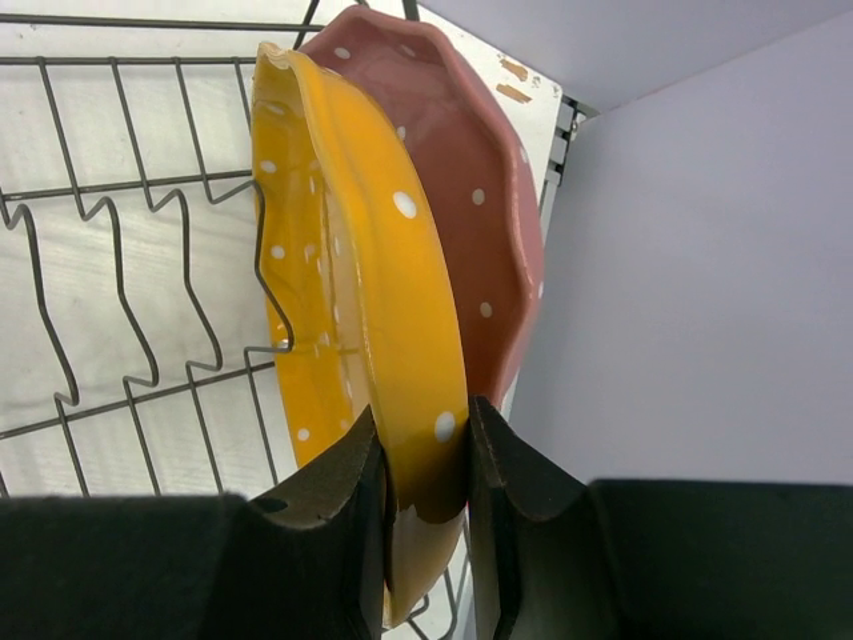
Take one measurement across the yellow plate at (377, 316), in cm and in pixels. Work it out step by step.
Actual size ≈ 12.4 cm
Edges: (325, 71), (407, 613)
Size in pixels = √((407 − 325)² + (613 − 71)²) = 548 px
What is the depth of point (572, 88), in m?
0.42
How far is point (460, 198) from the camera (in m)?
0.16
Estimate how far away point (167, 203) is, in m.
0.29
